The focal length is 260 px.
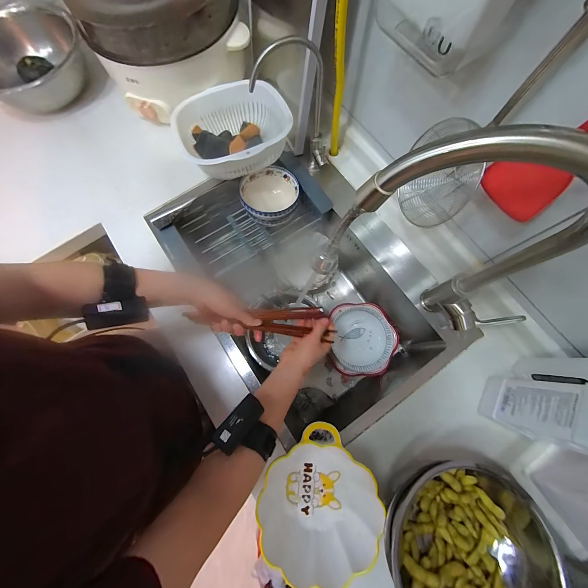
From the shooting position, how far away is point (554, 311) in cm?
44.9

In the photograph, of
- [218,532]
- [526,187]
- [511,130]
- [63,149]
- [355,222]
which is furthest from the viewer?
[63,149]

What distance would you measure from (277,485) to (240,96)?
83.4 centimetres

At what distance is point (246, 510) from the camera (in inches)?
43.01

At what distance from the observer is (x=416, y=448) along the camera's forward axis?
46.6 centimetres

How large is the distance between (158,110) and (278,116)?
28.8 centimetres

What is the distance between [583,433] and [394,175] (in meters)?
0.376

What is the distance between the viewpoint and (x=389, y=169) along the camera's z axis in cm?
23.9

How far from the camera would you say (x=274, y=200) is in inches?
26.51

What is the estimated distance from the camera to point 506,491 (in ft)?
1.194

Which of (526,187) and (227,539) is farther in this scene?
(227,539)

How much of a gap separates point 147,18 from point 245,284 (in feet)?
1.797

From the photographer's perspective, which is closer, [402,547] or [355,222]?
[402,547]

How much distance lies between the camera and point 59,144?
713 millimetres

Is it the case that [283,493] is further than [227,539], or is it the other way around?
[227,539]

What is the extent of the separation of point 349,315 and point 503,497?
0.425 metres

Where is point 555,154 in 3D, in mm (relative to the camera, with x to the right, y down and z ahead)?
(183, -97, 180)

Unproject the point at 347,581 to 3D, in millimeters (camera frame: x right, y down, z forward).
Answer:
(73, 397, 356)

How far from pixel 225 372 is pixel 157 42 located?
0.688 metres

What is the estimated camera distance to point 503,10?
274 mm

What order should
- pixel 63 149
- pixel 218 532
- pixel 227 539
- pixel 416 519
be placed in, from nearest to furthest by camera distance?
pixel 218 532 → pixel 416 519 → pixel 63 149 → pixel 227 539

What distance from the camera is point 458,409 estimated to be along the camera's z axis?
48.5cm

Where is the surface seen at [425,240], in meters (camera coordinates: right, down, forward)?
(0.291, -0.118, 0.571)
